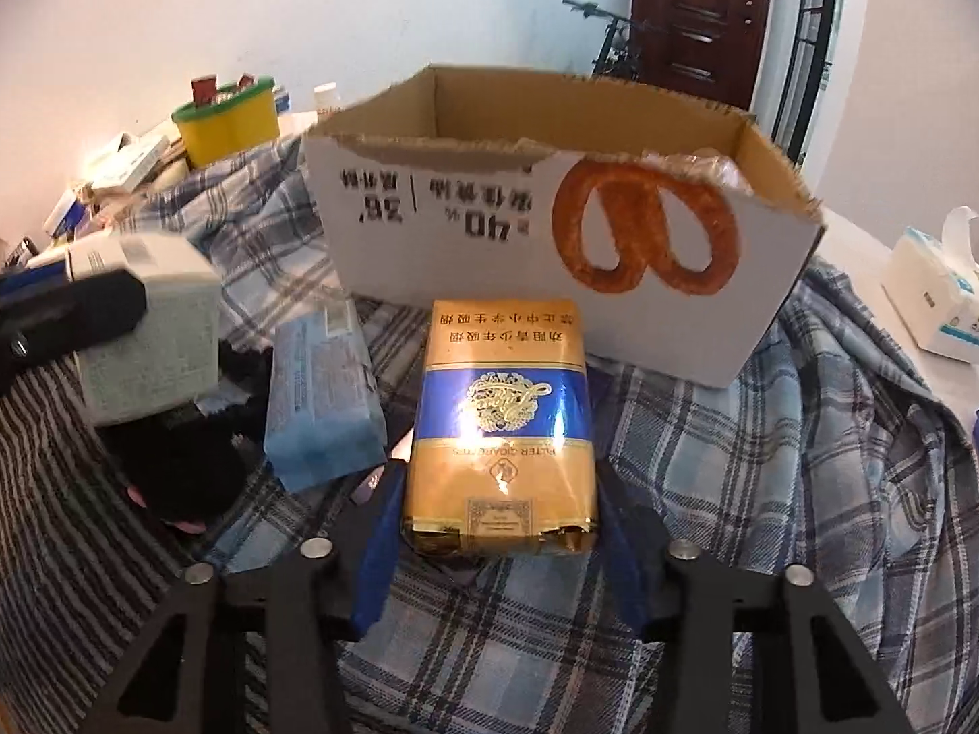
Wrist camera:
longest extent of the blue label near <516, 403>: 4.9 centimetres
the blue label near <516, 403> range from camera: 11.6 centimetres
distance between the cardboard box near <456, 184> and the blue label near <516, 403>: 8.5 centimetres
